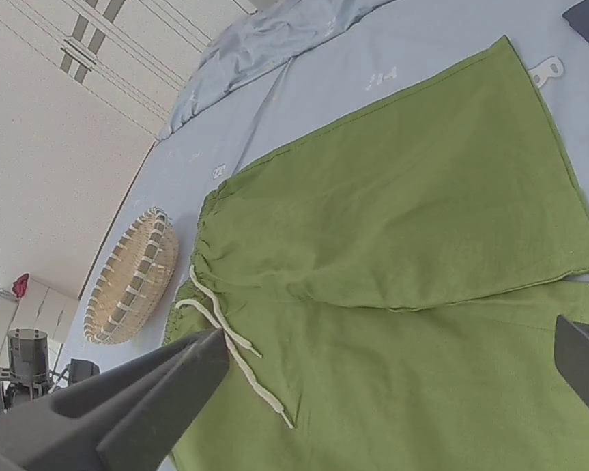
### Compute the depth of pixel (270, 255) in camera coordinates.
36.3 cm

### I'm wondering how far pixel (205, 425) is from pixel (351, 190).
29.4 cm

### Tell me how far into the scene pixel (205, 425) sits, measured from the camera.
37.3 cm

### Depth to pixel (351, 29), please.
58.4 cm

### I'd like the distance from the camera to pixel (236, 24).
125.1 cm

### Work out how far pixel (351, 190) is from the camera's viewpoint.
35.6 cm

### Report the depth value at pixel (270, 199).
42.2 cm

